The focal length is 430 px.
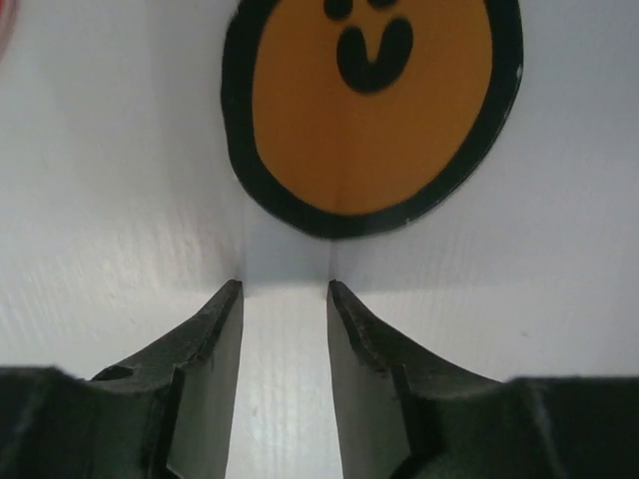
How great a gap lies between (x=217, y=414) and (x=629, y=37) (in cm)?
14.4

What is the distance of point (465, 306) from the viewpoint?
0.159m

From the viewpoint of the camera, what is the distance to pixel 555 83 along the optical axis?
12.7 centimetres

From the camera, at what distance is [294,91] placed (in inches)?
4.84

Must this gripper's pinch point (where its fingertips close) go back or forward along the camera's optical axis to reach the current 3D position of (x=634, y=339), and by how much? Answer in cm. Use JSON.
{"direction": "forward", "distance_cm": 2.1}

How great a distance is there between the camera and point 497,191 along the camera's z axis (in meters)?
0.140

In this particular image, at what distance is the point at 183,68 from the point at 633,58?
12.6 cm

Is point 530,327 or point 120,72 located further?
point 530,327

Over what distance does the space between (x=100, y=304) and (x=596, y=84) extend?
0.571 feet

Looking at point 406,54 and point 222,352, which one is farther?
point 406,54

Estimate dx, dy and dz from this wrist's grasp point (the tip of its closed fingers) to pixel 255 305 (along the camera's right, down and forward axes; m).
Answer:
(-0.011, 0.007, 0.005)

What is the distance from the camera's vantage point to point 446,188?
13.9 cm

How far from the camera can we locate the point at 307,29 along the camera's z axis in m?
0.116

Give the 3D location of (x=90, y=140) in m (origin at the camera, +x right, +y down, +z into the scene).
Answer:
(-0.070, -0.030, 0.125)

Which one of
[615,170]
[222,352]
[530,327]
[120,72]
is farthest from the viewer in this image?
[530,327]

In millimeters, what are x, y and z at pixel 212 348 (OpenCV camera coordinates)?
(-22, 22, 86)

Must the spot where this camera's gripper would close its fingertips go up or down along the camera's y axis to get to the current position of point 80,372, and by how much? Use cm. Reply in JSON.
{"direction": "down", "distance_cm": 3.6}

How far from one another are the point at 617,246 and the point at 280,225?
0.375 ft

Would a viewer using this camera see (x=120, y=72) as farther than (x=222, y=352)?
Yes

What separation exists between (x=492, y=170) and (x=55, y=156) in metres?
0.135

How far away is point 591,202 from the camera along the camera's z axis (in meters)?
0.144

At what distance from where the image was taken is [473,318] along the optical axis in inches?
6.36

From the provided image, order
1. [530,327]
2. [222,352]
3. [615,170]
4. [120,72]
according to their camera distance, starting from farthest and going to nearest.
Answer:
[530,327] → [615,170] → [120,72] → [222,352]

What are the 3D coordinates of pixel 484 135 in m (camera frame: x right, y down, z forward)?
(0.049, -0.031, 0.132)

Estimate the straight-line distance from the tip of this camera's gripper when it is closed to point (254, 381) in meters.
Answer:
0.047

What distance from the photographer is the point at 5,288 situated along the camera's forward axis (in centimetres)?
14.6

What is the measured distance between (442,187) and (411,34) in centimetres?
4.6
